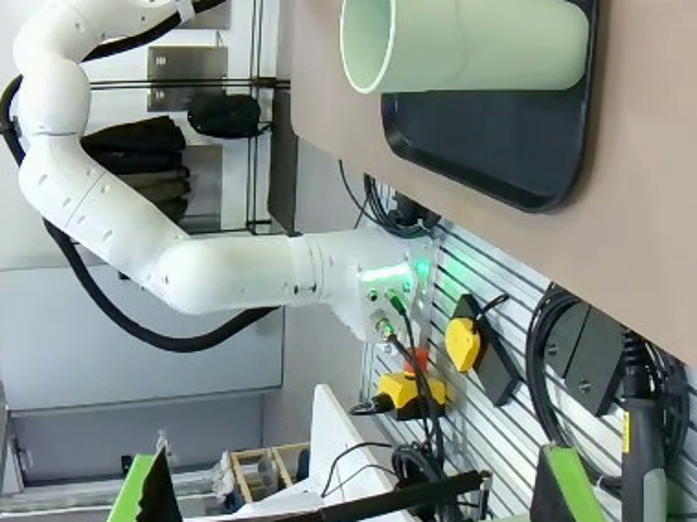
### depth from camera for the spot at (151, 317)
Use meters. A rough figure will do.
In this image, the depth of the spot at (151, 317) is roughly 4.2 metres.

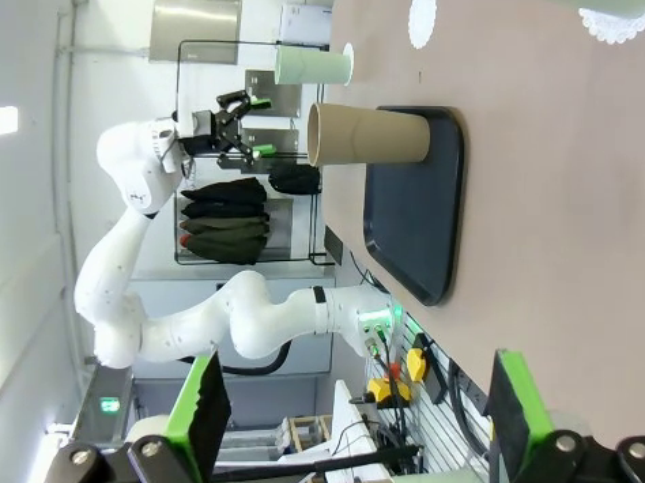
### depth from camera for the bare coaster at (421, 17)
Use meters. A rough figure will do.
In this image, the depth of the bare coaster at (421, 17) is roughly 0.7 metres.

